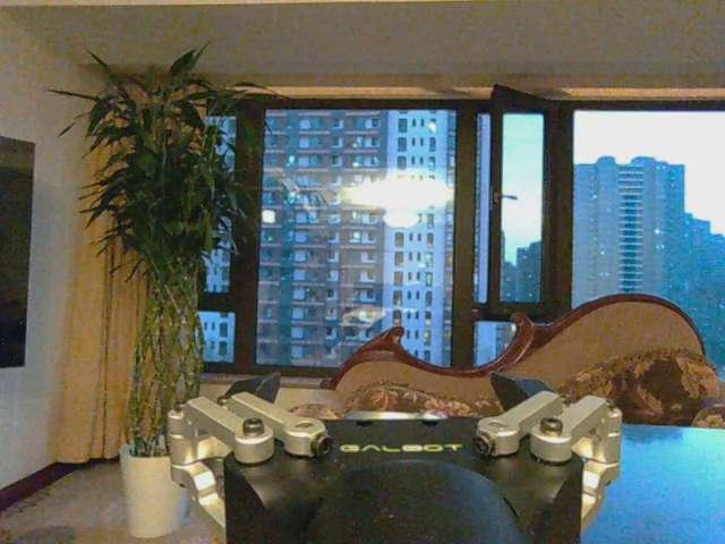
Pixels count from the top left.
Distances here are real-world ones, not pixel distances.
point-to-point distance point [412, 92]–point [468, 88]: 33 centimeters
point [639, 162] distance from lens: 270 centimeters
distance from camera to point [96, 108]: 194 centimeters
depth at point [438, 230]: 276 centimeters
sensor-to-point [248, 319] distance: 277 centimeters
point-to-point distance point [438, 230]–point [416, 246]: 17 centimeters
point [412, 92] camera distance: 270 centimeters
